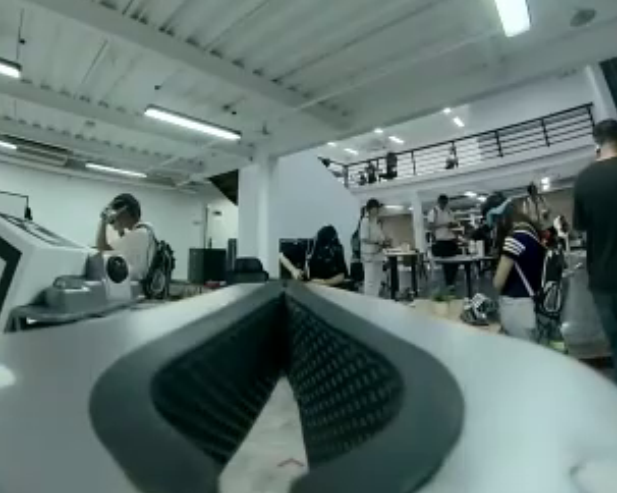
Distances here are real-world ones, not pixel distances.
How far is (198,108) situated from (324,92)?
1649 mm

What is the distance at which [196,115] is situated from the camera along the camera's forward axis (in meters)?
3.677

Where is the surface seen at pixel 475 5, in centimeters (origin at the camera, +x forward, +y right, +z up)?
(155.9, 123.7, 158.3)

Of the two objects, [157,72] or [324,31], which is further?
[157,72]

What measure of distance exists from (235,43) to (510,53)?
106.19 inches

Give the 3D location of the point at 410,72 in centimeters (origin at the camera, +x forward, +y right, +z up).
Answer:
(273.5, 109.3, 172.2)

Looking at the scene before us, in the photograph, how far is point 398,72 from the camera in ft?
8.941

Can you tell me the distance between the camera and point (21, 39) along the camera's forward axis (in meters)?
1.720

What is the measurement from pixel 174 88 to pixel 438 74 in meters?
2.964

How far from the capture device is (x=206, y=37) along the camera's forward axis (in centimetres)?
203.8

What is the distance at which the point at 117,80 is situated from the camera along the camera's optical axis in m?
2.660

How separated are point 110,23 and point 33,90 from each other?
2.159 metres

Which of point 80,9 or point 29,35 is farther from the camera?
point 29,35

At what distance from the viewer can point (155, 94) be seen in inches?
120.24

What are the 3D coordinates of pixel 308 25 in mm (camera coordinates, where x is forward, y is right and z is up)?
(1951, 14, 1677)

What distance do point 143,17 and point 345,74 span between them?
2002mm

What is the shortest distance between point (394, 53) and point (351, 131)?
55.89 inches

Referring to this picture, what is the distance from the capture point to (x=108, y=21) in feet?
5.140

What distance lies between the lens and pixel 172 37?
6.434ft

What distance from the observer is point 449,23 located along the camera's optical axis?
192.2cm
